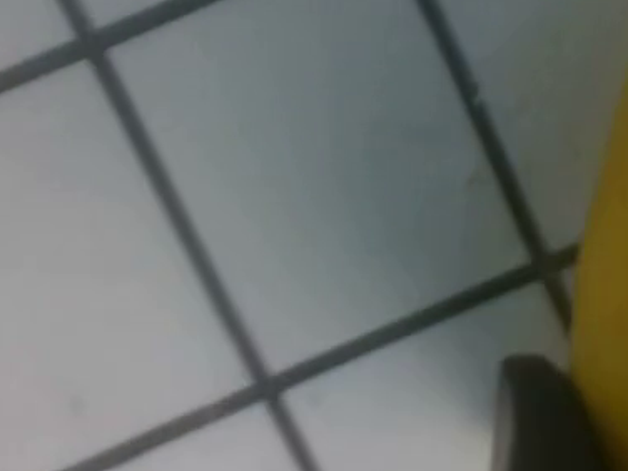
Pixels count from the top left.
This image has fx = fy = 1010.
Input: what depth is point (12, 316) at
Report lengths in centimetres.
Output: ~14.9 cm.
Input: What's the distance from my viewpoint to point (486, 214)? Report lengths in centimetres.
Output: ~15.3 cm.
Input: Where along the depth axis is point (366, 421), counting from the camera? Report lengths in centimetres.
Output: ~15.4 cm.
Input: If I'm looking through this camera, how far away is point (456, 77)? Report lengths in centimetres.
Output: ~15.2 cm.
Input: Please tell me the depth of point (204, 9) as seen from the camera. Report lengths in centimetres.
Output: ~14.9 cm.
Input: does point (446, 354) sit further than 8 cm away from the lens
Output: Yes.
